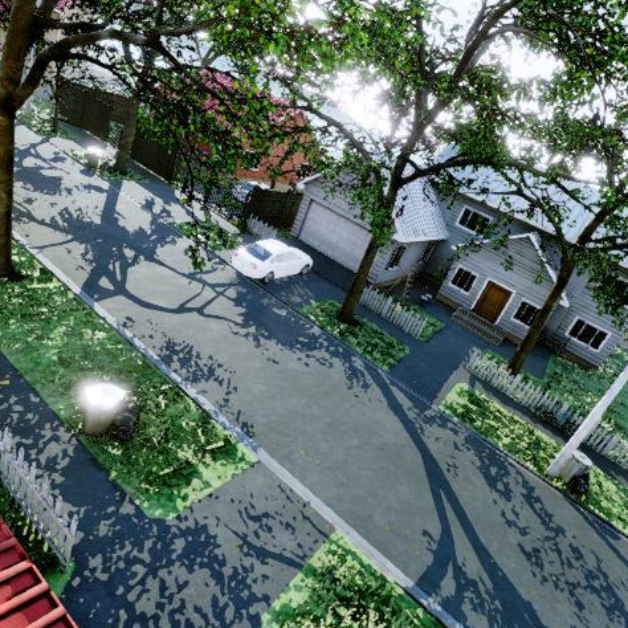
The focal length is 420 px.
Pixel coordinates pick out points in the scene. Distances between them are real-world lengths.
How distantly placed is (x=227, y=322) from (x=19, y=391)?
21.5 feet

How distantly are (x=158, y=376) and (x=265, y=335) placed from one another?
14.7ft

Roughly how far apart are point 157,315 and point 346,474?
303 inches

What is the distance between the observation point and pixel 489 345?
71.7ft

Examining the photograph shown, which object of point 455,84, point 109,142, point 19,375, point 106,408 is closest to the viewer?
point 106,408

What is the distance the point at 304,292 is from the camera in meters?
19.6

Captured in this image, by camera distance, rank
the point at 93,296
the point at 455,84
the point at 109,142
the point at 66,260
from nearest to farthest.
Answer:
the point at 455,84
the point at 93,296
the point at 66,260
the point at 109,142

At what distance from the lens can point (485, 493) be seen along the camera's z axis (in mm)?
11929

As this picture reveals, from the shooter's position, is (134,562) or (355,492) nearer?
(134,562)

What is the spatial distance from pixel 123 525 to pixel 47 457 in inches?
80.0

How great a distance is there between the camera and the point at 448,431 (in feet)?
45.9

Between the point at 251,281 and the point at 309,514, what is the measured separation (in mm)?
11379

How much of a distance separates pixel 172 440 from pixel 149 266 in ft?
28.8

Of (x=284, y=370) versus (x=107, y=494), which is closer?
(x=107, y=494)

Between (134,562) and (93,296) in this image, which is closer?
(134,562)

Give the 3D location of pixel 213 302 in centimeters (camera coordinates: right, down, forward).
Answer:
(-364, -45, 1595)

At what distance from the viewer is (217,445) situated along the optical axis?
10140 millimetres

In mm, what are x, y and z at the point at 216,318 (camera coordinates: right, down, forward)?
(-3336, 124, 15045)

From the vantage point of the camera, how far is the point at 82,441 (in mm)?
8953

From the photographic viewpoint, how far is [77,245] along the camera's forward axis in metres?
16.1

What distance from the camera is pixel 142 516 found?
8.04 m

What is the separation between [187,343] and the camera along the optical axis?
43.3ft

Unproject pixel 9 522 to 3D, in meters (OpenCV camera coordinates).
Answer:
(-4.71, 3.23, 7.15)
